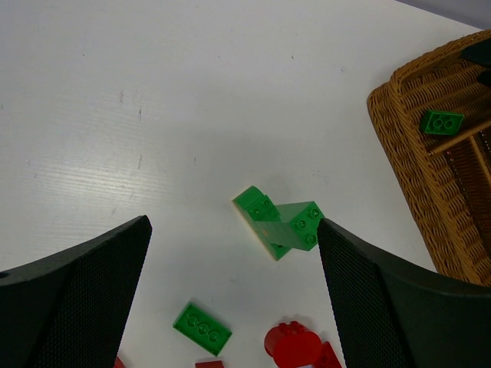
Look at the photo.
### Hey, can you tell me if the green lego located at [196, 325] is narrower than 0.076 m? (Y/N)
Y

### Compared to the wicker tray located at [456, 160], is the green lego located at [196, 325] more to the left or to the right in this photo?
Left

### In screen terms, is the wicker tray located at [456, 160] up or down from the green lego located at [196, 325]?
Up

